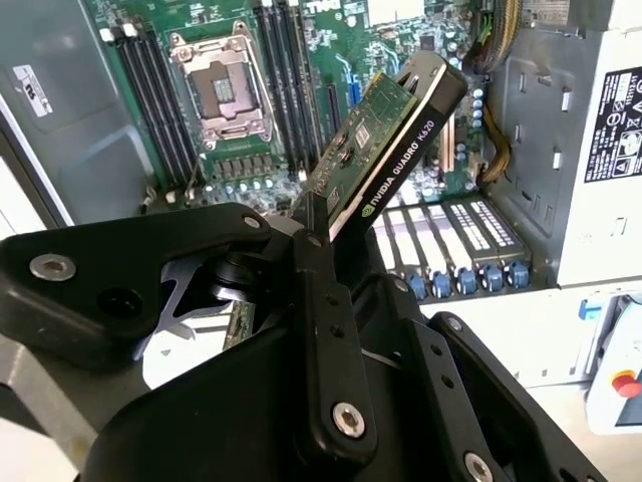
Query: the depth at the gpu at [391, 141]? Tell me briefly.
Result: It's about 13.1 cm away.
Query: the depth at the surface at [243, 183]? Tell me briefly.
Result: It's about 39.5 cm away.
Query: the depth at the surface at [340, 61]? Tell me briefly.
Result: It's about 34.3 cm away.
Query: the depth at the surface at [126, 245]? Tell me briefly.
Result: It's about 7.9 cm away.
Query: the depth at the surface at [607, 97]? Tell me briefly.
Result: It's about 22.0 cm away.
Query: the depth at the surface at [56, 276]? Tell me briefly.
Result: It's about 6.5 cm away.
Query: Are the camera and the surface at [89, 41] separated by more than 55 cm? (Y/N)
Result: N
